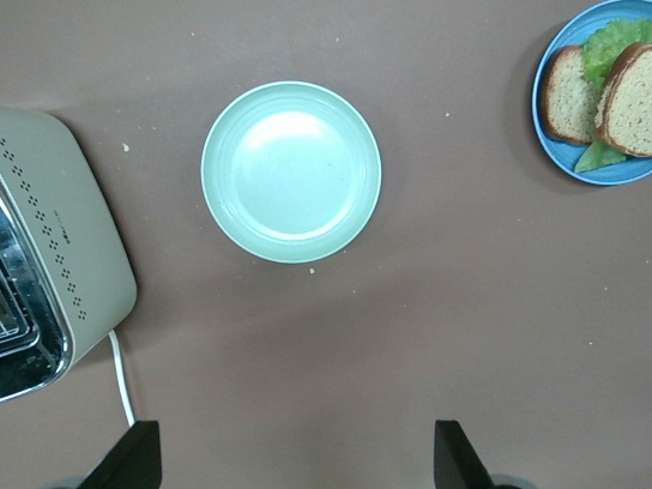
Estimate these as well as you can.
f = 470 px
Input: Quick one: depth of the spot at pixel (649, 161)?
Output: Roughly 53.4 centimeters
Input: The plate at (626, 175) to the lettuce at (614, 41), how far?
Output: Roughly 14.9 centimeters
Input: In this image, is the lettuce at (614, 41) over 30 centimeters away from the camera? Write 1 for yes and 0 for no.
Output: 1
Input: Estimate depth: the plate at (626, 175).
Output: Roughly 53.5 centimeters
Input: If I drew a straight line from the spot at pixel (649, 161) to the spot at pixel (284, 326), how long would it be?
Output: Roughly 47.1 centimeters
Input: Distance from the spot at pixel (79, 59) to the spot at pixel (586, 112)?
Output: Roughly 55.5 centimeters
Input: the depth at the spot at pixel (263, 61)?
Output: Roughly 51.1 centimeters
